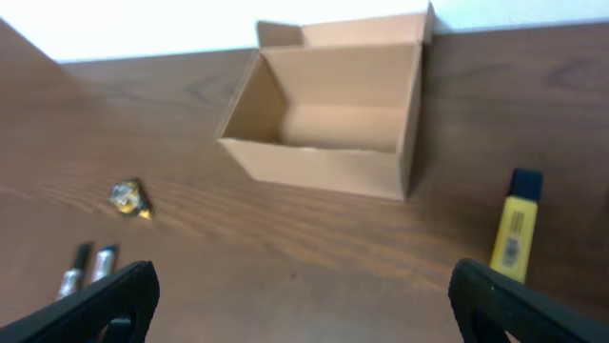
Out of the spot at pixel (262, 84) and the spot at pixel (468, 271), the one further from the camera is the spot at pixel (262, 84).
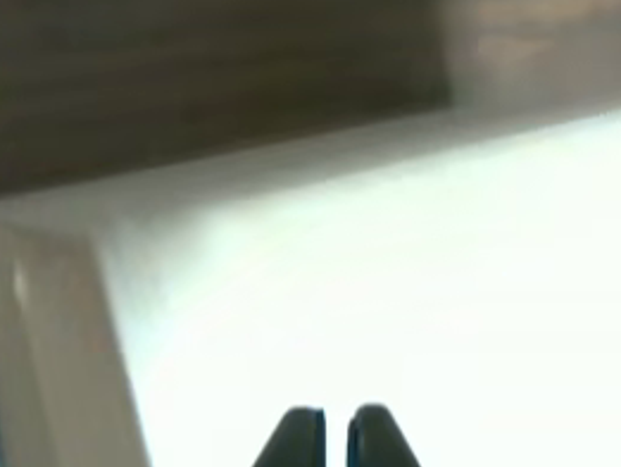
Out of the spot at pixel (277, 289) and the spot at pixel (465, 289), the one further from the camera is the spot at pixel (465, 289).
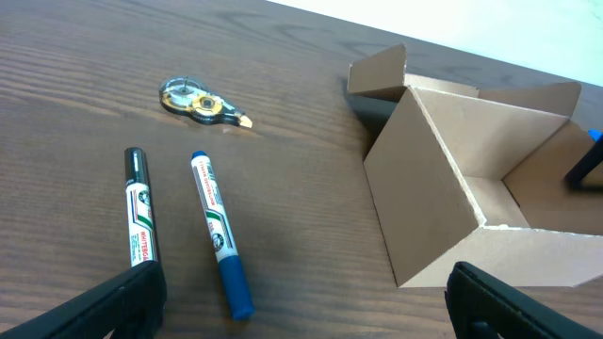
Out of the spot at pixel (572, 254) and the spot at pixel (363, 36), the one further from the camera is the spot at pixel (363, 36).
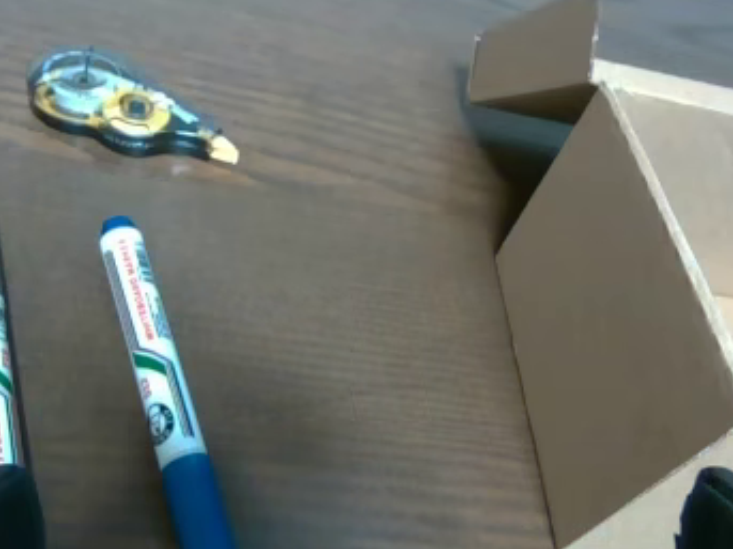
Out of the spot at pixel (5, 364) and the spot at pixel (349, 82), the one further from the camera is the spot at pixel (349, 82).
